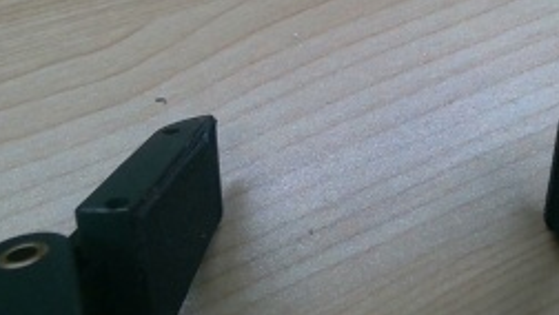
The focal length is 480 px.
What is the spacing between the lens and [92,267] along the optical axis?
65 mm

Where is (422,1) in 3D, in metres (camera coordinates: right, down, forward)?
(0.040, -0.044, 0.129)

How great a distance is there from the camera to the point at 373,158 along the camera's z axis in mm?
111

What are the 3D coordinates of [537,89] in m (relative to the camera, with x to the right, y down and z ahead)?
(0.065, -0.017, 0.114)

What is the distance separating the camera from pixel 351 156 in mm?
112

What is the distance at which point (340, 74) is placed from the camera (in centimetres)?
12.1

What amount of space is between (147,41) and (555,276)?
0.374ft

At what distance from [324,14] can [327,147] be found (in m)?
0.040

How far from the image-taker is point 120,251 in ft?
0.210

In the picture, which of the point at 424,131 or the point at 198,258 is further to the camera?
the point at 424,131

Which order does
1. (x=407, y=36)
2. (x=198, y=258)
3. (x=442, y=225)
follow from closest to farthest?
1. (x=198, y=258)
2. (x=442, y=225)
3. (x=407, y=36)

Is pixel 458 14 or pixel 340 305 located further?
pixel 458 14

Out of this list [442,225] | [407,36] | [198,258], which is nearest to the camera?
[198,258]

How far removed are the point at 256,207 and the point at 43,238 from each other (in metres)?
0.050

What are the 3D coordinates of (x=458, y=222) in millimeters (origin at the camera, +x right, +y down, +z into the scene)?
(39, 14, 103)

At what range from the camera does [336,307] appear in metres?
0.099

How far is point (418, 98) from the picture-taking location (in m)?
0.116

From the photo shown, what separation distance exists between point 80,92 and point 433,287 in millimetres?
97

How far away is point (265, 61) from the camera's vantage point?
0.411ft

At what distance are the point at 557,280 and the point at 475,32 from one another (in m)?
0.066

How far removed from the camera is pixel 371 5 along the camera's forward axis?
5.11 inches

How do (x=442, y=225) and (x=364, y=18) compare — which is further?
(x=364, y=18)
